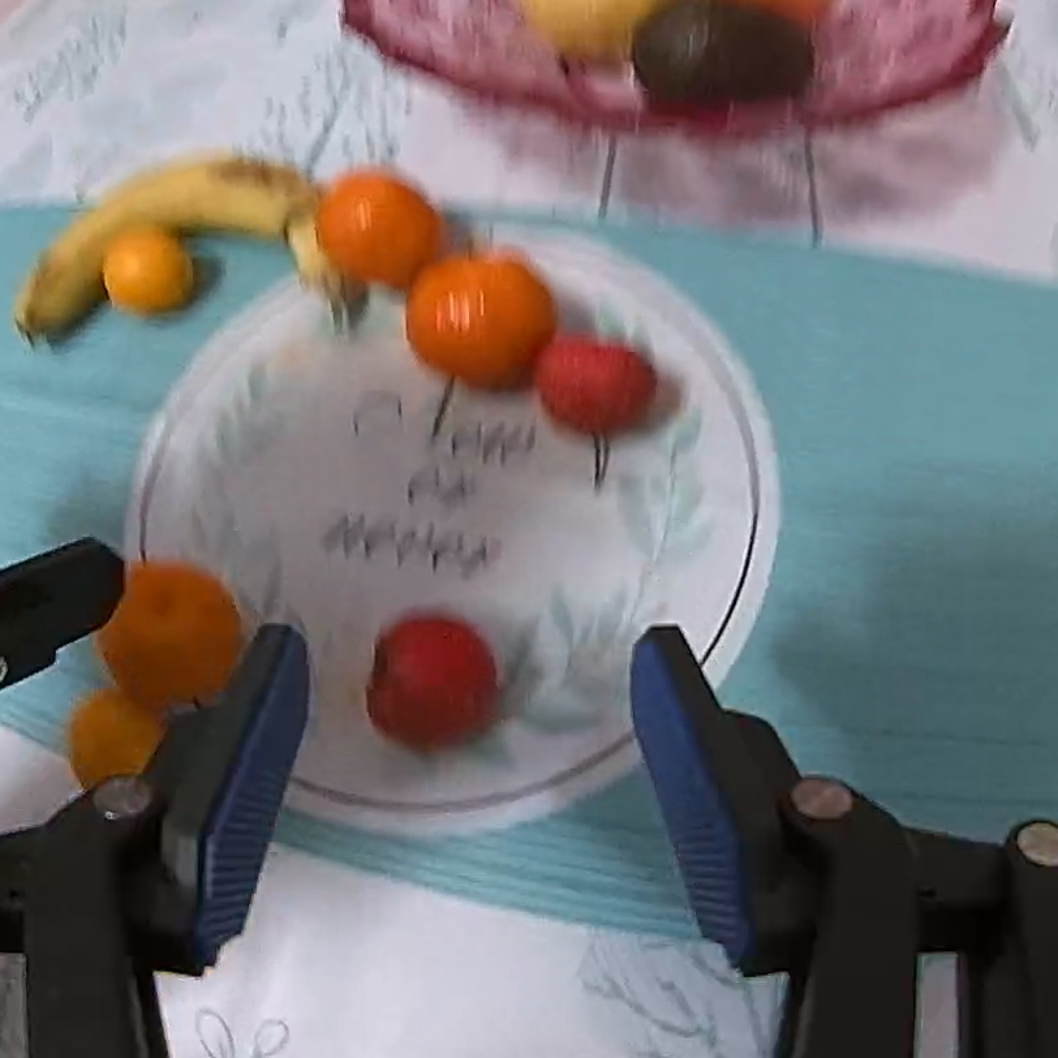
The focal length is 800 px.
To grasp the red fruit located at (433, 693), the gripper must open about 3.1 centimetres.
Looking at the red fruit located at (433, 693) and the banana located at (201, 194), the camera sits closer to the red fruit.
